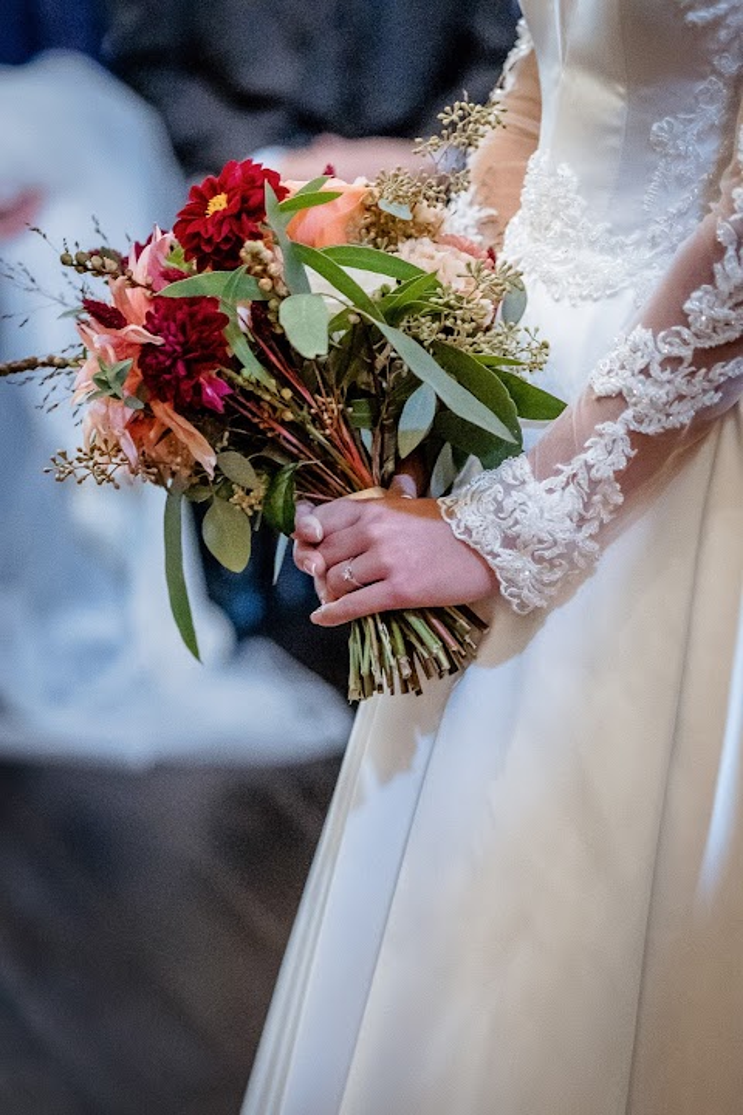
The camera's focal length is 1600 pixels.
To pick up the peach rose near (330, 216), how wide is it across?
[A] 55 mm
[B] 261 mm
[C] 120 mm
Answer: A
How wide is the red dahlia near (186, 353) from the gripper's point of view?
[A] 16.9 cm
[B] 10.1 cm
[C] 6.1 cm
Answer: C
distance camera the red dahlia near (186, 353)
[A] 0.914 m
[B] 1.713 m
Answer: A
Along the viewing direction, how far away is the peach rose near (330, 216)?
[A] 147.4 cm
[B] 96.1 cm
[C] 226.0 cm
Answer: B
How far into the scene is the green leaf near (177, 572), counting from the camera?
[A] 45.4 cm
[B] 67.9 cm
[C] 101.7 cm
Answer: C
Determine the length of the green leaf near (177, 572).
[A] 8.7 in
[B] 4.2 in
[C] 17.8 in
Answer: B
